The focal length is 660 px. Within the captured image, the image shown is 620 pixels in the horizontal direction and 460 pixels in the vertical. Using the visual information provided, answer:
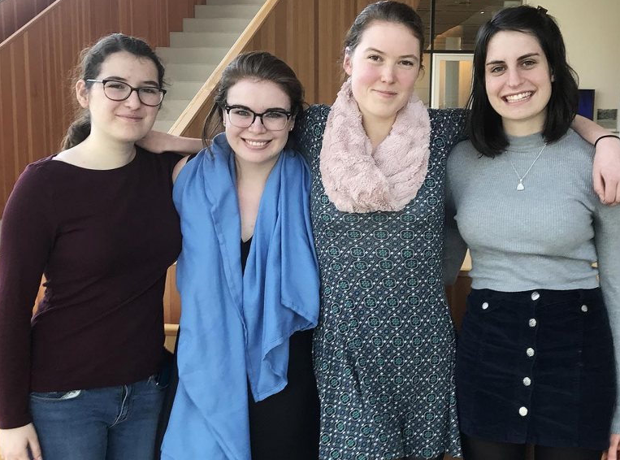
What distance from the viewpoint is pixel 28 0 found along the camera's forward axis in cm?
619

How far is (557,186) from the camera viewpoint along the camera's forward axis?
5.30ft

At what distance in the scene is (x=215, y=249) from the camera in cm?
171

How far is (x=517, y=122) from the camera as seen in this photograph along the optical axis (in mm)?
1704

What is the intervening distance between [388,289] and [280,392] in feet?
1.28

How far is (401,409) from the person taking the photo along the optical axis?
167 centimetres

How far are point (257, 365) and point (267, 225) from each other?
0.36 meters

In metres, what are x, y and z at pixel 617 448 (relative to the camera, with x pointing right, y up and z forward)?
(0.76, -0.54, 1.63)

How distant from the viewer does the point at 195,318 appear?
5.63ft

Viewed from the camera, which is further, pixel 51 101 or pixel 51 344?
pixel 51 101

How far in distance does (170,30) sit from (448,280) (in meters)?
6.62

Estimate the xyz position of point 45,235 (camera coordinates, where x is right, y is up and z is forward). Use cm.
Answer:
(-62, -1, 156)

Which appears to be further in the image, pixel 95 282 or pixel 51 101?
pixel 51 101

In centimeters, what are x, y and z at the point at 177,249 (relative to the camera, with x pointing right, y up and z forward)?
(-35, -5, 175)

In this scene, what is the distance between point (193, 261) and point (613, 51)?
39.3ft

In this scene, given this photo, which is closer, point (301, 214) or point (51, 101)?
point (301, 214)

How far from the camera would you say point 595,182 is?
157cm

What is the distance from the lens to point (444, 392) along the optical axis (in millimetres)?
1700

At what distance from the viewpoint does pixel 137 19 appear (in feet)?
23.6

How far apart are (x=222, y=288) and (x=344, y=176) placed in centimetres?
43

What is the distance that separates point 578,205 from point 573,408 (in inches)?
19.3
